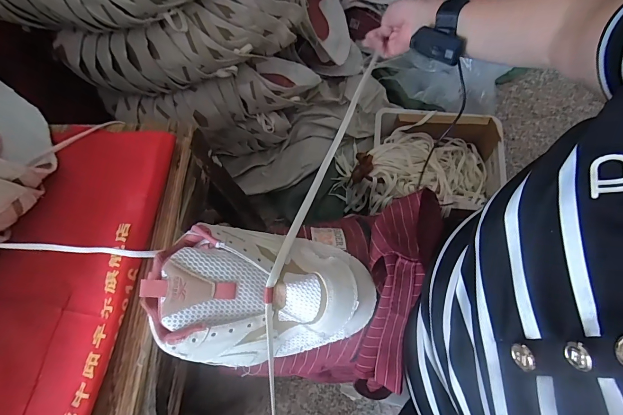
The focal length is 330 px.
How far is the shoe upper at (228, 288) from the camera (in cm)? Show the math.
Endpoints: (141, 282), (373, 315)
Actual size ≈ 23.9 cm
Size in pixels = √((373 − 141)² + (315 − 282)²) = 234 px
Depth = focal length × actual size / size in pixels = 330 × 23.9 / 234 = 33.7 cm
